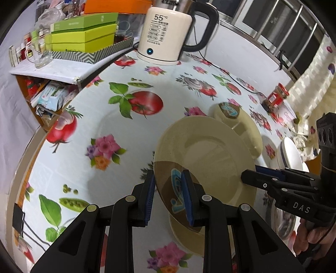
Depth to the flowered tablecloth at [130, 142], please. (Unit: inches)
7.3 in.
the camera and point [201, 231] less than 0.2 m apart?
yep
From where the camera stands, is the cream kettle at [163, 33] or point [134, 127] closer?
Point [134, 127] is closest.
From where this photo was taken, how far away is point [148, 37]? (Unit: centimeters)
Somewhere near 26.8 cm.
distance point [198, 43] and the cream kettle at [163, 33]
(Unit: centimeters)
Roughly 10.6 cm in a straight line.
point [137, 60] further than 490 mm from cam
nope
